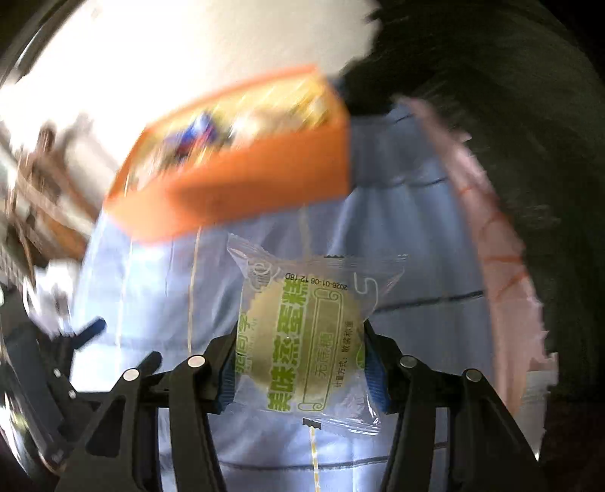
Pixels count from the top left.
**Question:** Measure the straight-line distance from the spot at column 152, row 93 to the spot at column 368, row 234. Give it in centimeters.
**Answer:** approximately 55.0 centimeters

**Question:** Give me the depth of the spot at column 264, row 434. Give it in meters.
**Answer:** approximately 0.208 meters

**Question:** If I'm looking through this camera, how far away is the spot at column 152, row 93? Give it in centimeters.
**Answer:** approximately 35.1 centimeters

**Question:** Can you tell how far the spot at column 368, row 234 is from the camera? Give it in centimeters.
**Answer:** approximately 28.6 centimeters

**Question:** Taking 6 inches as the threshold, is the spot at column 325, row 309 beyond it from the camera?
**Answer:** nope

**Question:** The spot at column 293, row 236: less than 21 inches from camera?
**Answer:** yep

